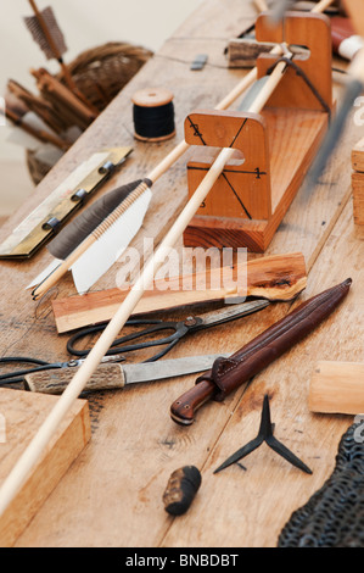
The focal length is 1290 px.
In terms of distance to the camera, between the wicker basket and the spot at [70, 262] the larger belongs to the wicker basket.
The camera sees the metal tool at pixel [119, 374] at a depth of 1.04 metres.
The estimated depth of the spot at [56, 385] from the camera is 1.03 metres.
